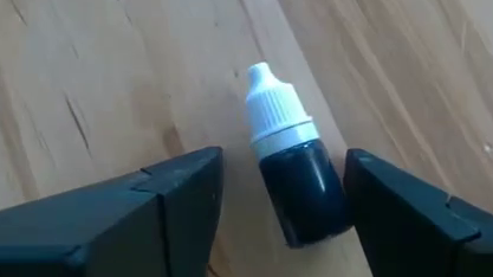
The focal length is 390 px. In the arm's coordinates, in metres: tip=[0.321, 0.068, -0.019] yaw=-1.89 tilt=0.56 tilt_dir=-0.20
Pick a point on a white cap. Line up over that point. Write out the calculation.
White cap: pixel (277, 109)
Where the gripper would land: (290, 163)
Gap right in the picture ~ -0.004 m
Gap up in the picture ~ 0.012 m
Picture right, in the arm's axes = (cos(yaw), sin(yaw)) = (cos(-1.89), sin(-1.89)) = (-0.314, -0.949)
Picture up, in the arm's axes = (-sin(yaw), cos(yaw)) = (0.949, -0.314)
Move = gap right * picture right + gap up * picture up = -0.004 * (-0.314, -0.949) + 0.012 * (0.949, -0.314) = (0.013, 0.000) m
New position = tip + move = (0.321, 0.068) + (0.013, 0.000) = (0.334, 0.068) m
Distance to move = sqrt(0.013**2 + 0.000**2) = 0.013 m
Lined up before moving (within 0.02 m)? 0.013 < 0.02, so yes
